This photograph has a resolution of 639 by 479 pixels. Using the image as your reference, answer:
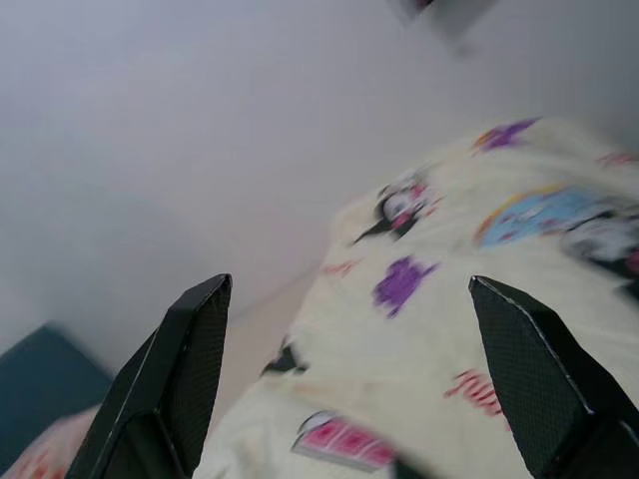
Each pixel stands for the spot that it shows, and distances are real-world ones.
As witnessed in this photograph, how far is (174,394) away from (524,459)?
7.3cm

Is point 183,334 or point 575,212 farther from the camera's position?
point 575,212

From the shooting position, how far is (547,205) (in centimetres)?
52.5

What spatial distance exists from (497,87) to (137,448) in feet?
3.023

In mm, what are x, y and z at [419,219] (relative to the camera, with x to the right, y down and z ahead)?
(203, -30, 795)

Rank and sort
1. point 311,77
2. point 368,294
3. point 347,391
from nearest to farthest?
1. point 347,391
2. point 368,294
3. point 311,77

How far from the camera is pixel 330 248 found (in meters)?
1.061

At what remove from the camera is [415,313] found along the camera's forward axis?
0.495 meters

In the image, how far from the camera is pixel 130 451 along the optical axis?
0.212 ft

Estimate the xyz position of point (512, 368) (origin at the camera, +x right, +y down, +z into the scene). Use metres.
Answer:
(0.044, 0.030, 0.091)

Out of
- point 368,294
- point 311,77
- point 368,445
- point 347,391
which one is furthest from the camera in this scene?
point 311,77

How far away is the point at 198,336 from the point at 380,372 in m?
0.391

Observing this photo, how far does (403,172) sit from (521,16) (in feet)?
1.229

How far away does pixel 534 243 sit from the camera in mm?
460

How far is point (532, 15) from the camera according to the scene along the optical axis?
2.574 feet

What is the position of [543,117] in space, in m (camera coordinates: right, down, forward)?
(0.468, -0.240, 0.831)

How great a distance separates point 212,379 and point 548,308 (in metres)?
0.076

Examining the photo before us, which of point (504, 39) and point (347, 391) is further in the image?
point (504, 39)

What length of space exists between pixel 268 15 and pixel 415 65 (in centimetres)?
33.1

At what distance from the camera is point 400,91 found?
2.846 feet

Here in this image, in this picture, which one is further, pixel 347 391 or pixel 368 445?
pixel 347 391

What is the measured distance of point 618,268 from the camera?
36.1 centimetres

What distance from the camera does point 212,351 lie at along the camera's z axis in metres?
0.093
